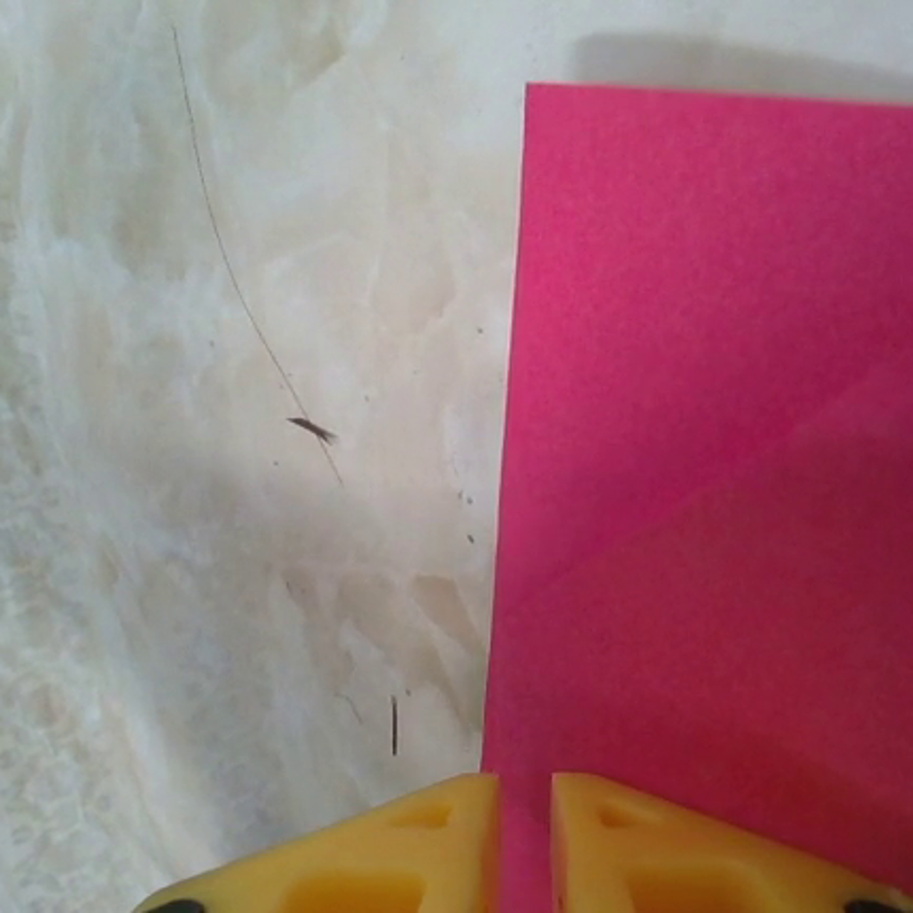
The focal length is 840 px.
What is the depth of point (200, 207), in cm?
13.1
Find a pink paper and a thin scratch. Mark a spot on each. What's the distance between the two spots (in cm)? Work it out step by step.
Pink paper: at (852, 561), depth ≈ 6.3 cm
Thin scratch: at (173, 26), depth ≈ 12.6 cm
Gap in the image plane ≈ 11.0 cm
Depth gap = 12.6 − 6.3 = 6.3 cm
Distance = √(gap in the image plane² + depth gap²) = √(11.0² + 6.3²) = 12.7 cm
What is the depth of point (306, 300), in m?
0.11
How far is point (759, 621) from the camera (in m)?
0.07
